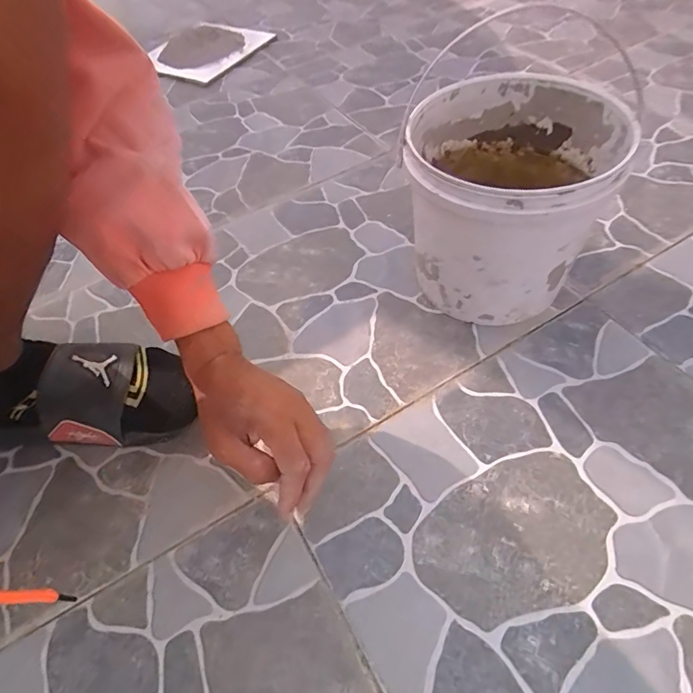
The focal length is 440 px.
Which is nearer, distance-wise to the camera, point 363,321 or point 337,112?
point 363,321

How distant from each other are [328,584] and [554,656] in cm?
17.6

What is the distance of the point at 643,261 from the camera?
0.550 meters

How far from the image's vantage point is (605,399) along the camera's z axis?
0.441 m

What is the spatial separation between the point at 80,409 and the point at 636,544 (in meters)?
0.507

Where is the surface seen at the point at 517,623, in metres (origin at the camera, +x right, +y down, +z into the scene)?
(0.132, 0.213, 0.340)

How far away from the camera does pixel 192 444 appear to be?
0.454 m

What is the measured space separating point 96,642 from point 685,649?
17.84 inches

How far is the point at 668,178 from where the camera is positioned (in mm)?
664

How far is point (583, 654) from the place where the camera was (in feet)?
1.063

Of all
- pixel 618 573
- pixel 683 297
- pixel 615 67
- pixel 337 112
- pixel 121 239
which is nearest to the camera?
pixel 121 239

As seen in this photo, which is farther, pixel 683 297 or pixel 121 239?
pixel 683 297

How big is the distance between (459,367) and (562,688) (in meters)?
0.277

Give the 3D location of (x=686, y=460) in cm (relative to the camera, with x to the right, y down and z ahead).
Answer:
(30.7, 10.3, 40.0)

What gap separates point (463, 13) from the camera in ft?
3.538

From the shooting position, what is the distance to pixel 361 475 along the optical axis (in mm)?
420

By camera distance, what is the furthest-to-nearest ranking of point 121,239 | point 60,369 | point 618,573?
1. point 60,369
2. point 618,573
3. point 121,239

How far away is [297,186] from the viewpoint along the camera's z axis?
2.261 ft

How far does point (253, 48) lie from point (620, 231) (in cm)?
84.1

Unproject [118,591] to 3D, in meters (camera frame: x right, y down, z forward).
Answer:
(-0.197, 0.212, 0.383)

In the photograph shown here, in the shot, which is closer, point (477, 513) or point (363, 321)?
point (477, 513)

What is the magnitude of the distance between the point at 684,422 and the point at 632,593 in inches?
6.84

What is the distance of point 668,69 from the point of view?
930mm
